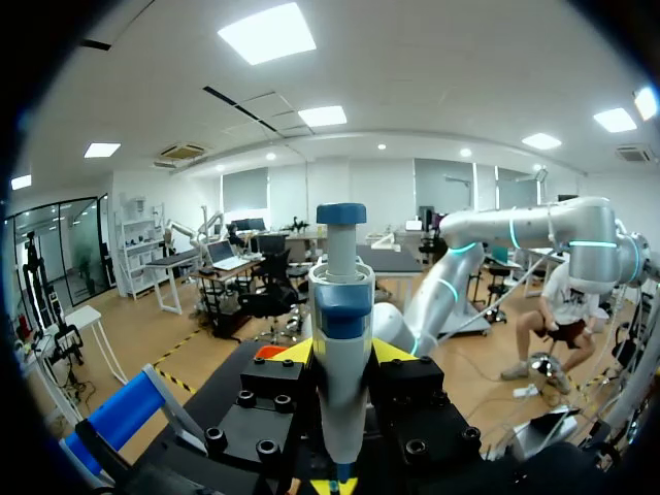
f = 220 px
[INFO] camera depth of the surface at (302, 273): 2.63m
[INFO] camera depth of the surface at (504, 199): 4.46m
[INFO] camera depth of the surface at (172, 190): 3.95m
